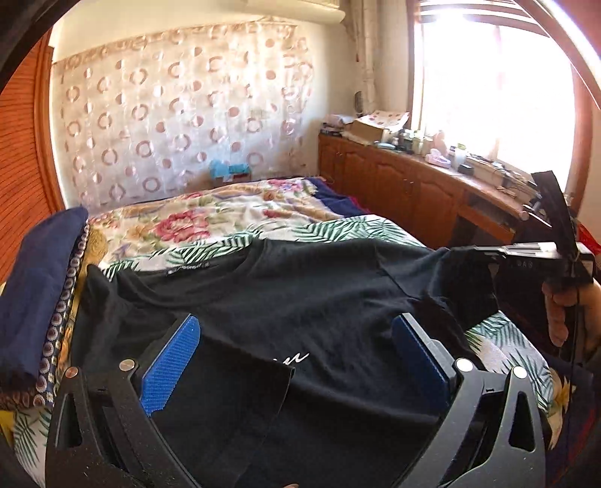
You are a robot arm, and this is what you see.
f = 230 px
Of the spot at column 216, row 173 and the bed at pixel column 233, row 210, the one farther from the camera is the spot at column 216, row 173.
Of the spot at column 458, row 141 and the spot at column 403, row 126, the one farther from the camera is the spot at column 403, row 126.
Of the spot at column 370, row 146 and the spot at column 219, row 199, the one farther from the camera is the spot at column 370, row 146.
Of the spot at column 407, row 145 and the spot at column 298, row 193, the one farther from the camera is the spot at column 407, row 145.
